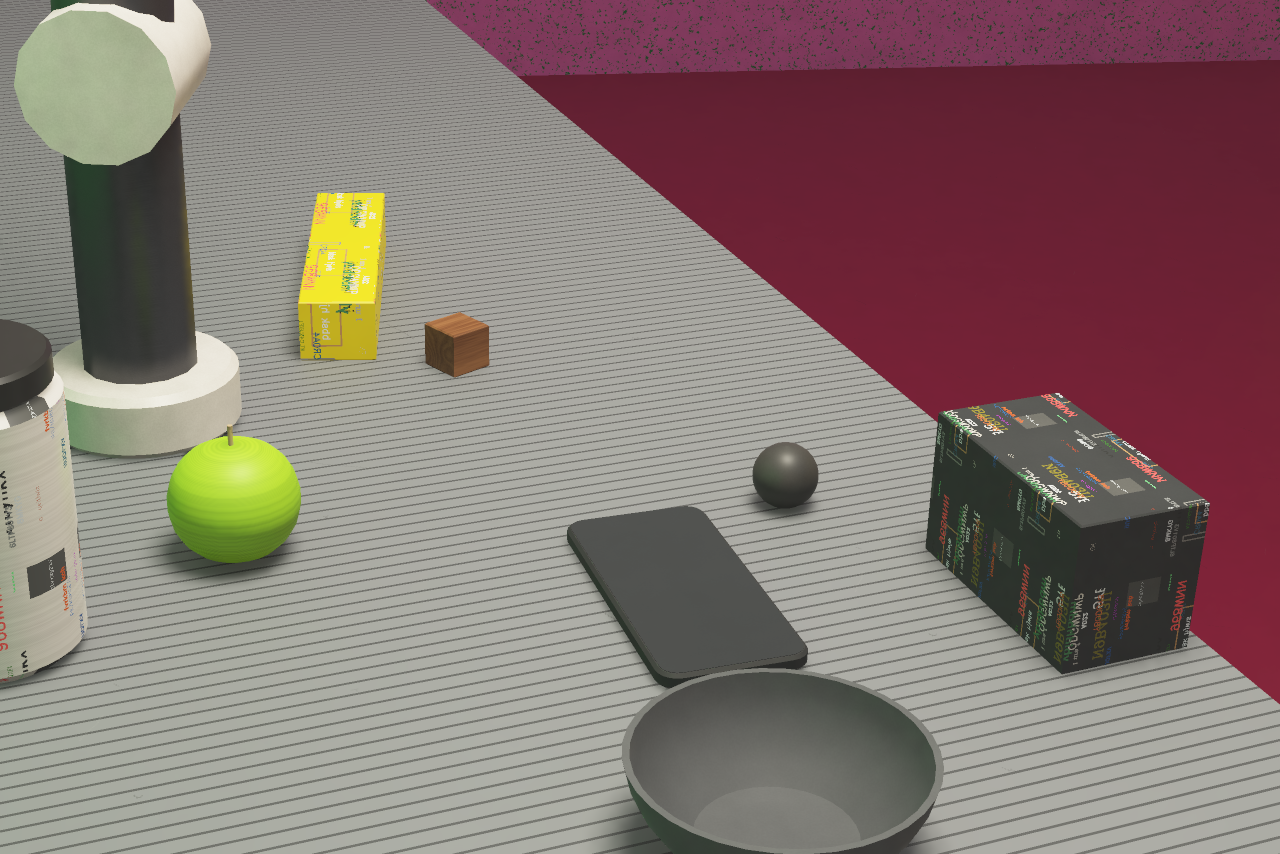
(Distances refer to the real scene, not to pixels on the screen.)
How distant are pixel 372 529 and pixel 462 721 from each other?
0.177 m

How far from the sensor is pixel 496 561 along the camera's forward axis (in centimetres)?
101.7

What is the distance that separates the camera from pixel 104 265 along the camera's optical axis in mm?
1077

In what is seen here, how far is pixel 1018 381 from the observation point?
3179 millimetres

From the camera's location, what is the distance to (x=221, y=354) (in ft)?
3.751

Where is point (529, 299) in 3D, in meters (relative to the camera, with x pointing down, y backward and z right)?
(-0.080, -1.318, -0.069)

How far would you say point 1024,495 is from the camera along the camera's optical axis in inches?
37.17

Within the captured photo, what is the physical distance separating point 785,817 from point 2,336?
386 millimetres

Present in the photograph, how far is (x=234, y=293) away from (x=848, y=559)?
0.480m

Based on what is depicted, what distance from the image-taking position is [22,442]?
0.865m

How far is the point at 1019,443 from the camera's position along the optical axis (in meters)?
0.976

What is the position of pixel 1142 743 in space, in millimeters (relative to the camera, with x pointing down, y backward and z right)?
(134, -891, 214)

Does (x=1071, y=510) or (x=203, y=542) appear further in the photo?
(x=203, y=542)

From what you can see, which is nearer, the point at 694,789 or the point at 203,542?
the point at 694,789

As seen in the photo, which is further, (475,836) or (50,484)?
(50,484)

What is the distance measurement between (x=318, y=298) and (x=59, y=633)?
0.349 metres

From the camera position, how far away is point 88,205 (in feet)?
3.497
